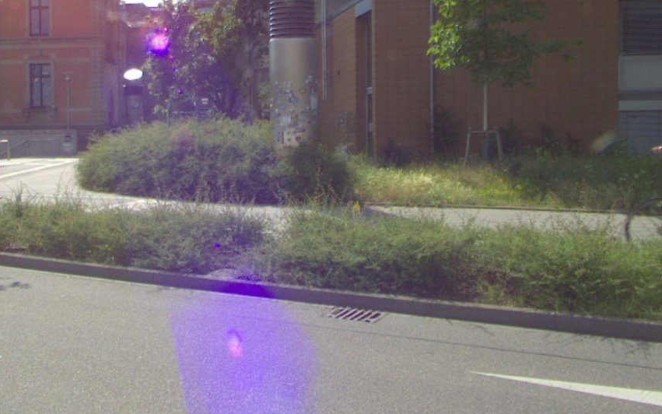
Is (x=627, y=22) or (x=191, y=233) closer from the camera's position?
(x=191, y=233)

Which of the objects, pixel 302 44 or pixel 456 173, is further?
pixel 456 173

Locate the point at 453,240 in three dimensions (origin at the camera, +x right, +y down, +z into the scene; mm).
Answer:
(1168, 305, 7954)

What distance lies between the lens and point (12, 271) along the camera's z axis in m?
8.50

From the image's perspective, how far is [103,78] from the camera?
44412 millimetres

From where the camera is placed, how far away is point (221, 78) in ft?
93.4

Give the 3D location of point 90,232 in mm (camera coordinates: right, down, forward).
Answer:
(-2976, 324, 9196)

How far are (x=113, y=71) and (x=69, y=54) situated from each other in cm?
388

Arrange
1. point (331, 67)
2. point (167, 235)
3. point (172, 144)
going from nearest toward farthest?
point (167, 235) → point (172, 144) → point (331, 67)

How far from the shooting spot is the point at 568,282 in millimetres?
7040

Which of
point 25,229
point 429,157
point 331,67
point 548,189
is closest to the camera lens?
point 25,229

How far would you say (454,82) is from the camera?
21.8 m

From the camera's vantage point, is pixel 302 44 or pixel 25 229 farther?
pixel 302 44

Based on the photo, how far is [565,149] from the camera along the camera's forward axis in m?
19.1

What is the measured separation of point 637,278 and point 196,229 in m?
4.54

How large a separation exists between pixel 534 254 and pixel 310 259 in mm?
2069

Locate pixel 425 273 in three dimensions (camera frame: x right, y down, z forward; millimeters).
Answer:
(849, 593, 7584)

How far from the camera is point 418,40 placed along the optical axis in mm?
21662

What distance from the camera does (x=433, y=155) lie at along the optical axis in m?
21.7

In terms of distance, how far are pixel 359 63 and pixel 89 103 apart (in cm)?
2536

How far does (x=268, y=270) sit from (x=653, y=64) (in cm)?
1735

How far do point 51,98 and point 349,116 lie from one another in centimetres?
3123

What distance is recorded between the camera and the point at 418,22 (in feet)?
70.9
